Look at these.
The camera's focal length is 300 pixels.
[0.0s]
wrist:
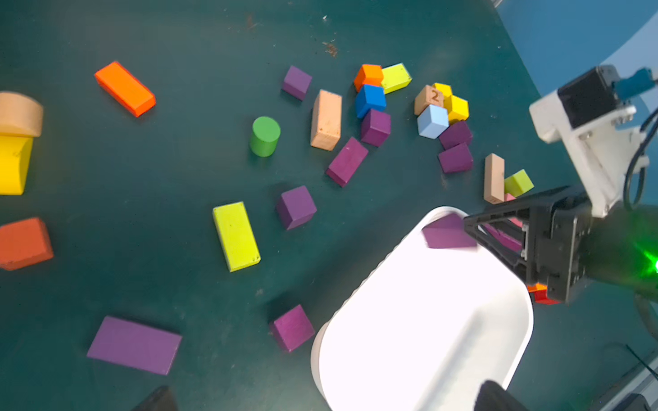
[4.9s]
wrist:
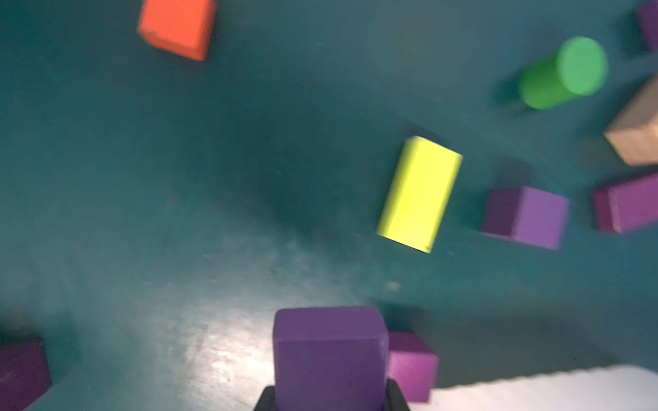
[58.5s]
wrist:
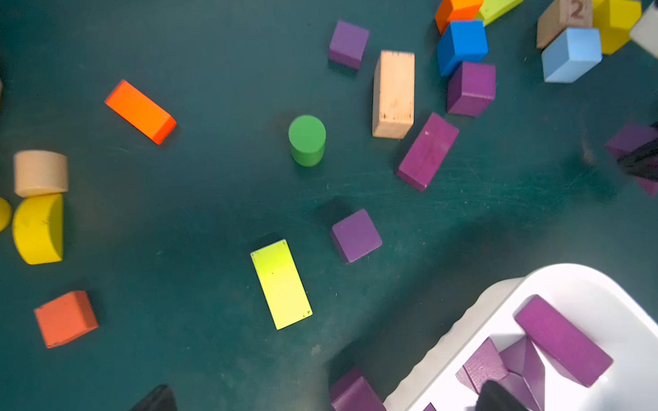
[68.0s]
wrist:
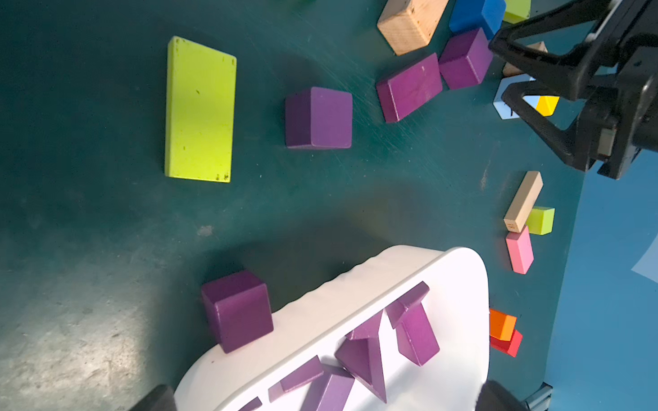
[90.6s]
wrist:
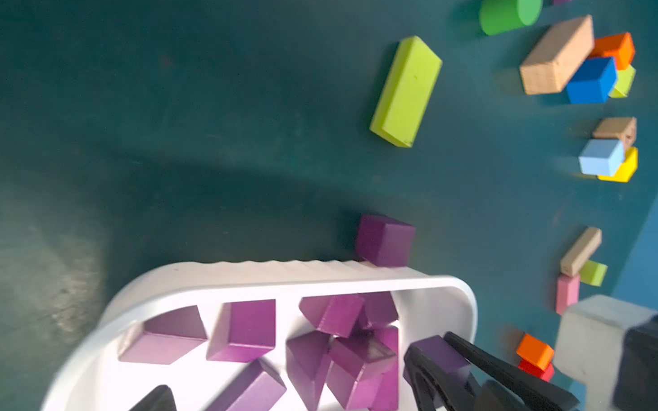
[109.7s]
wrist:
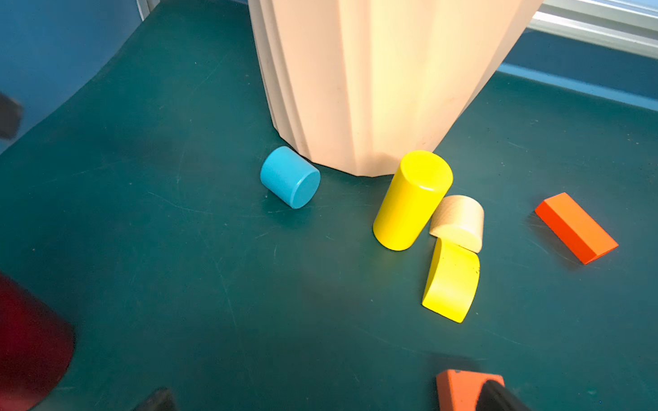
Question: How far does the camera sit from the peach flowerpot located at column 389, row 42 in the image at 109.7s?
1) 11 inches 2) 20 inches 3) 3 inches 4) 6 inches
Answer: 4) 6 inches

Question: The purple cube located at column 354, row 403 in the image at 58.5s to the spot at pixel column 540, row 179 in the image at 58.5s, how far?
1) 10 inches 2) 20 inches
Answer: 1) 10 inches

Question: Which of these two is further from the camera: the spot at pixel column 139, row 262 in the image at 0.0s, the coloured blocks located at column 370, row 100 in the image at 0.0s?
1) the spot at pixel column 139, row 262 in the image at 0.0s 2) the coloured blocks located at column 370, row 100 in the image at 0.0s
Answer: 2) the coloured blocks located at column 370, row 100 in the image at 0.0s

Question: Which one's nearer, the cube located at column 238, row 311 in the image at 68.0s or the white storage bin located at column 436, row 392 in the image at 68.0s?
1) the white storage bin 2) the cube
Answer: 2) the cube

